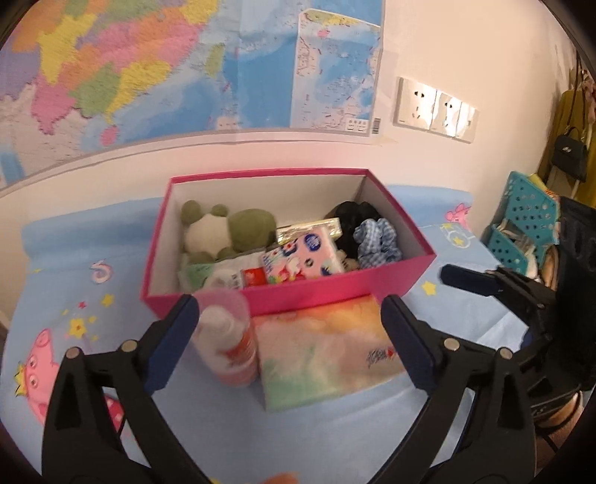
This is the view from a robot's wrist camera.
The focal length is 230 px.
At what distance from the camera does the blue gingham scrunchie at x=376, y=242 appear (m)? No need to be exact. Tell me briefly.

Roughly 0.24 m from the viewpoint.

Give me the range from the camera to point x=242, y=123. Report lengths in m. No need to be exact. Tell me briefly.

Roughly 0.28 m from the viewpoint.

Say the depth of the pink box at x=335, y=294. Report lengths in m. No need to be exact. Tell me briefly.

Roughly 0.20 m from the viewpoint.

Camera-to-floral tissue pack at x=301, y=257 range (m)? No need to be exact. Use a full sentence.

The camera is 0.22 m from the floral tissue pack at x=301, y=257.

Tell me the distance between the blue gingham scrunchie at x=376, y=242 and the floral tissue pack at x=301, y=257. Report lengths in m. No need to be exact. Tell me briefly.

Just about 0.09 m.

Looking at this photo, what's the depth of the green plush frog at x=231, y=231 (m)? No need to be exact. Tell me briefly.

Approximately 0.27 m.

